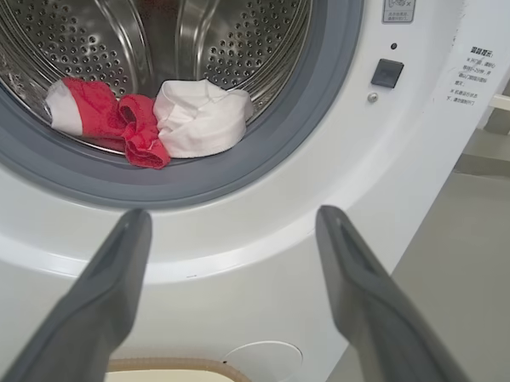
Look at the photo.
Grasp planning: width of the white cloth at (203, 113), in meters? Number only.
0.090

